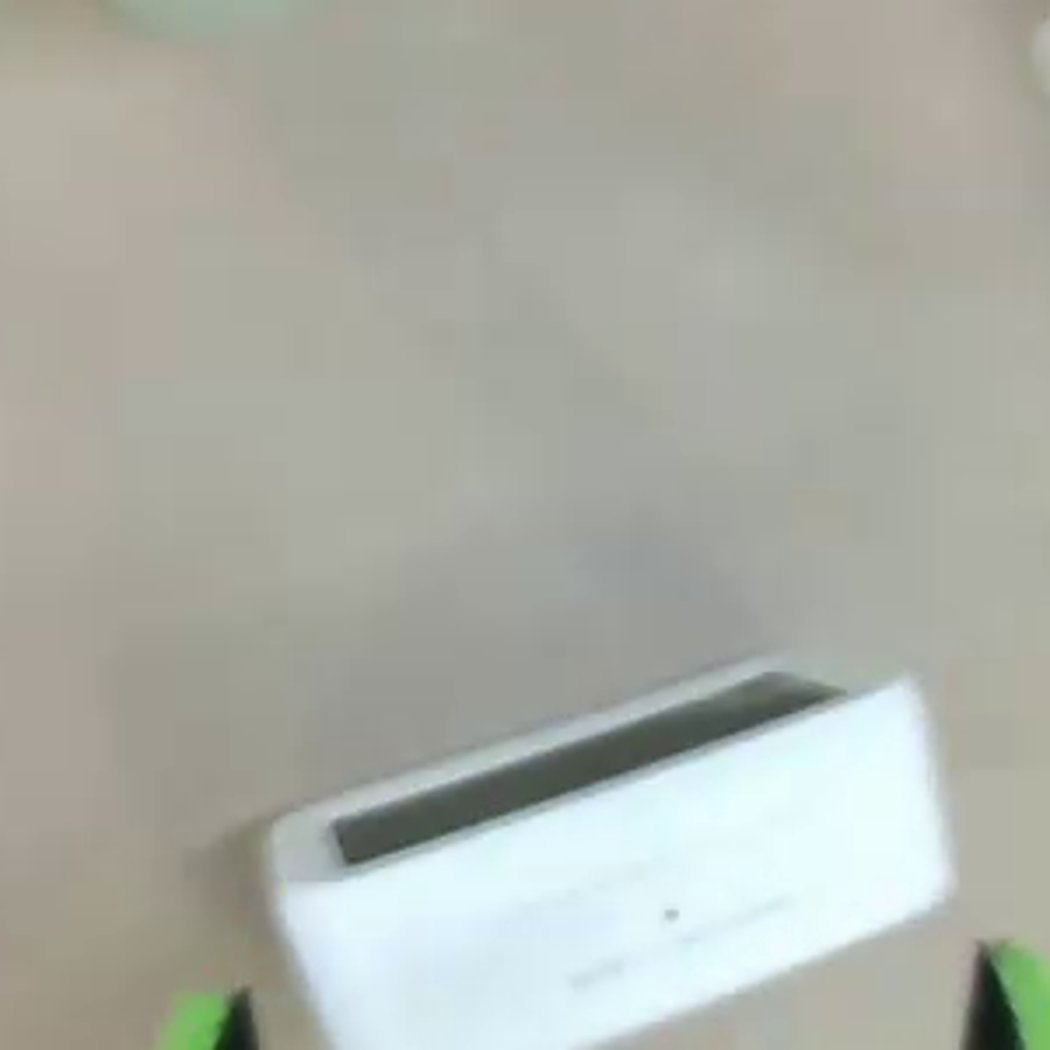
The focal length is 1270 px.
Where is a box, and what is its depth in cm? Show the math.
Pixel: (614, 876)
Edges: (301, 980), (935, 769)
Span in pixels = √((935 − 301)² + (980 − 769)²) = 668 px
Real span ≈ 13.3 cm
Depth = focal length × real span ÷ span in pixels = 1270 × 13.3 ÷ 668 = 25.3 cm
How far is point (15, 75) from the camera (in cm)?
27.2
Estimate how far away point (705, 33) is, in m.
0.311
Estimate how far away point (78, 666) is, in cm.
28.1
